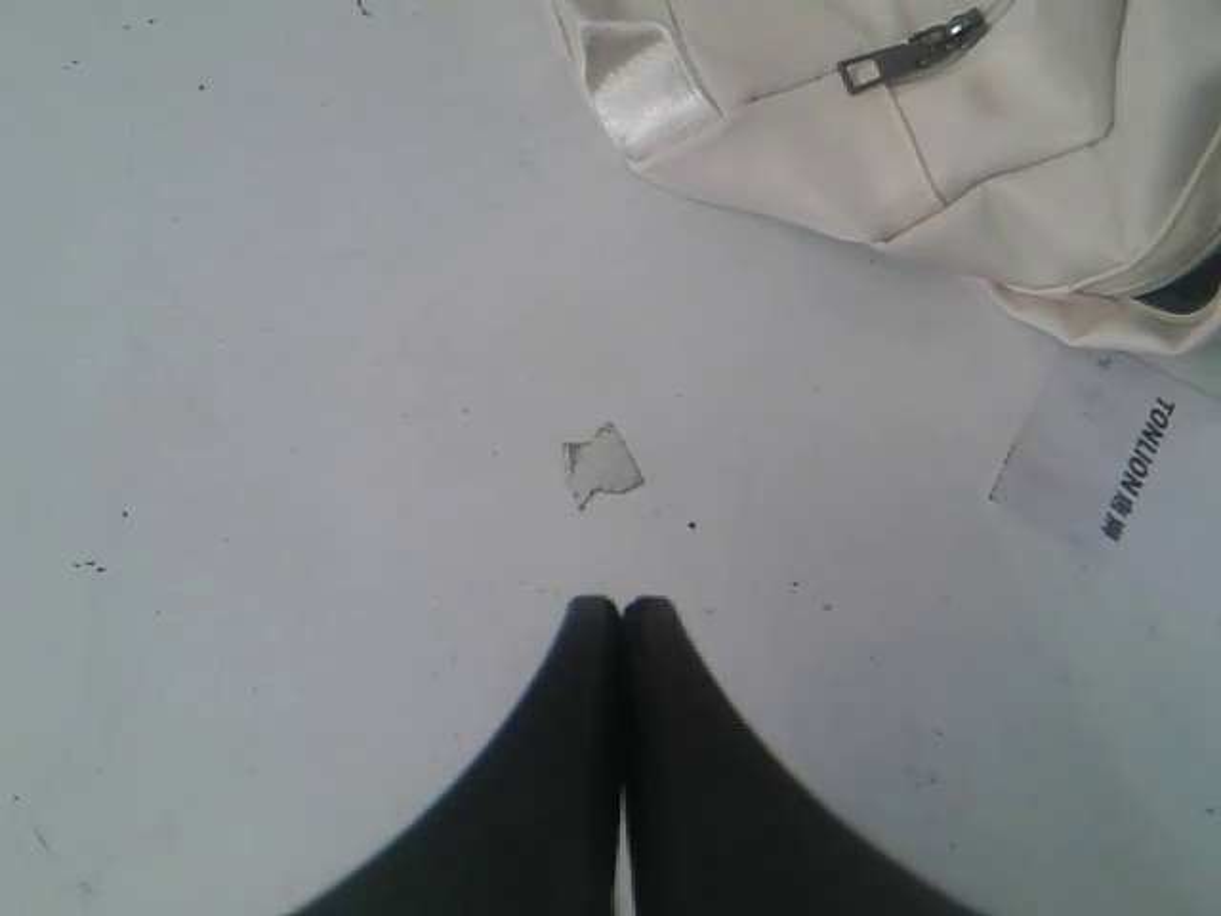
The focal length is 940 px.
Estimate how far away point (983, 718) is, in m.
0.243
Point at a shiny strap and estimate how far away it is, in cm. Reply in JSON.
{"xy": [640, 86], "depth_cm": 29.6}
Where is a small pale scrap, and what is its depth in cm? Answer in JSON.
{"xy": [605, 464], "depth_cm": 27.6}
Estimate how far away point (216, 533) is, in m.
0.266
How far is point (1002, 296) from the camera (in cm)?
29.6
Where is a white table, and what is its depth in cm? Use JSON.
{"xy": [231, 287], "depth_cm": 30.3}
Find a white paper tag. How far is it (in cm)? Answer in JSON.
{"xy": [1107, 468], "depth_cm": 27.6}
